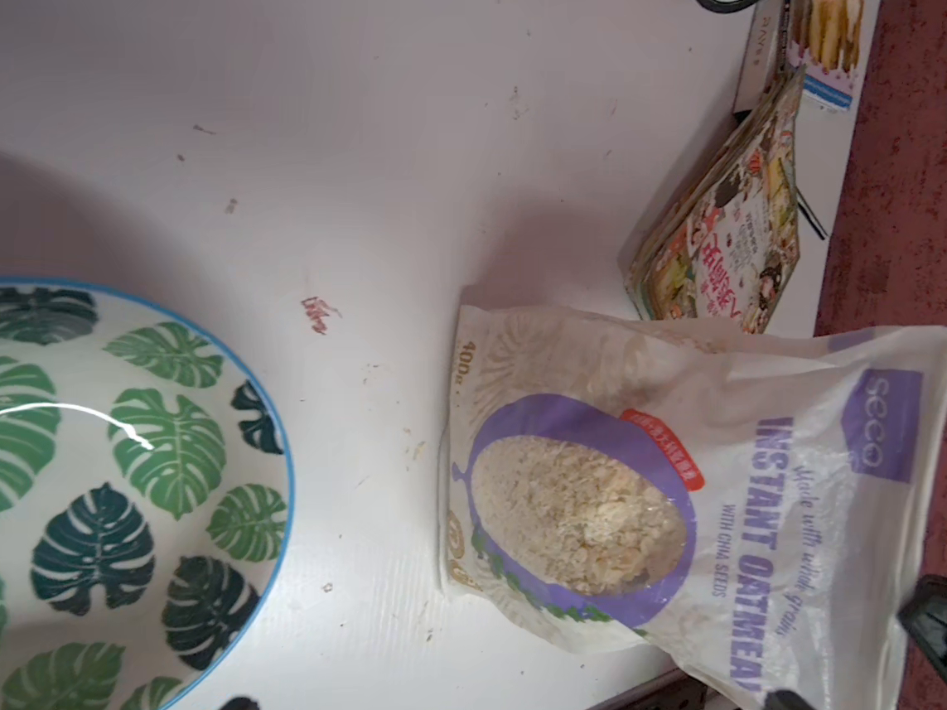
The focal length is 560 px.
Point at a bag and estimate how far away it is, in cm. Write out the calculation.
Pixel: (686, 488)
Endpoints: (446, 461), (921, 545)
Span in the image = √((921 - 446)² + (545 - 461)²) = 482 px
Actual span ≈ 18.8 cm
Distance = focal length · actual span / span in the image = 560 · 18.8 / 482 = 21.8 cm
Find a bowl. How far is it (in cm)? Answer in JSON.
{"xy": [7, 464], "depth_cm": 16.9}
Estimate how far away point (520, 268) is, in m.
0.31
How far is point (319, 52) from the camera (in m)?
0.22
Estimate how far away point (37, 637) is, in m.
0.17
